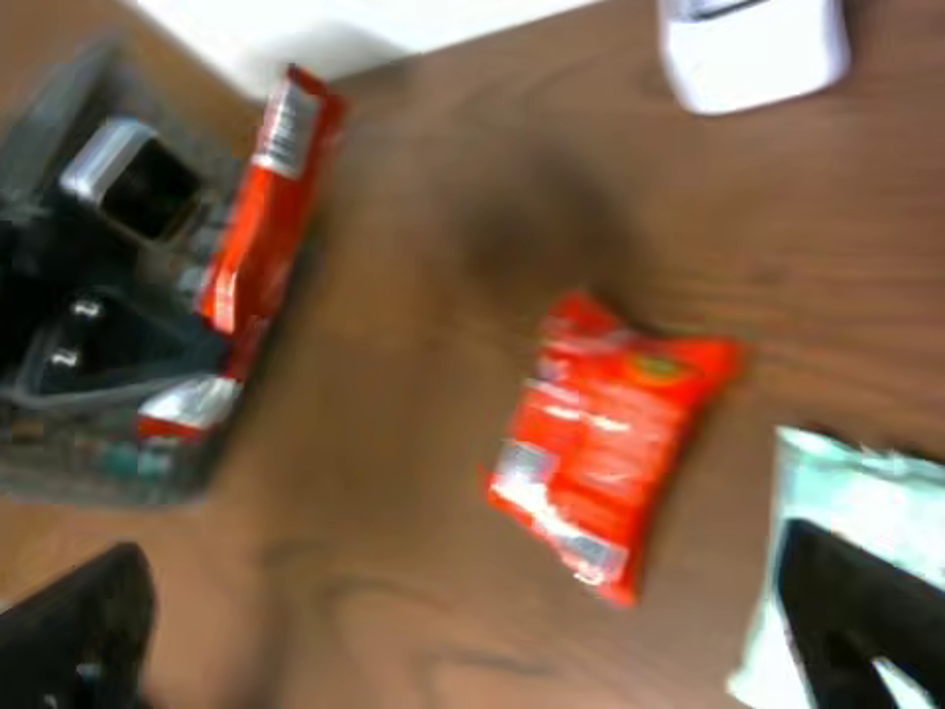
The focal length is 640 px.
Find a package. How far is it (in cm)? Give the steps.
Position in the image: (621, 386)
Endpoints: (553, 545), (644, 335)
Size in pixels = √((644 − 553)² + (545 − 335)²) = 229 px
Actual size ≈ 13.6 cm
Distance from the camera = focal length × actual size ÷ size in pixels = 640 × 13.6 ÷ 229 = 38.0 cm
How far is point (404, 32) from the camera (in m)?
0.696
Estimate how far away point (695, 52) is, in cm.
40.1
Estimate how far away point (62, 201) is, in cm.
27.0
